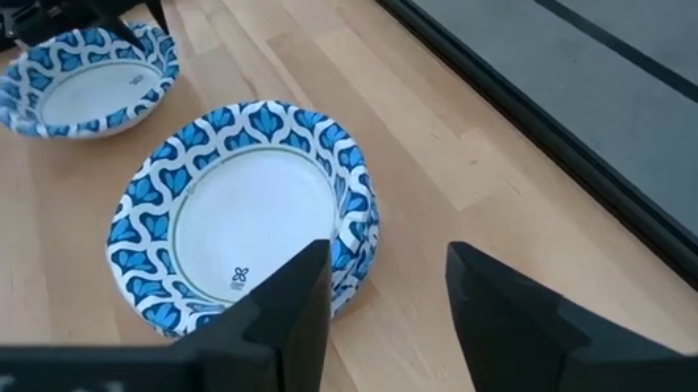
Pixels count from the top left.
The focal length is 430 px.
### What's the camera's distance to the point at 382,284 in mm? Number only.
325

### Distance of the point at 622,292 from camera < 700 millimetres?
Yes

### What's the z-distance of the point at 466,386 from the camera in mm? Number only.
280

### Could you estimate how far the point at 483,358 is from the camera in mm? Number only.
84

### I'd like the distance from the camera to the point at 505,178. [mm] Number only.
369

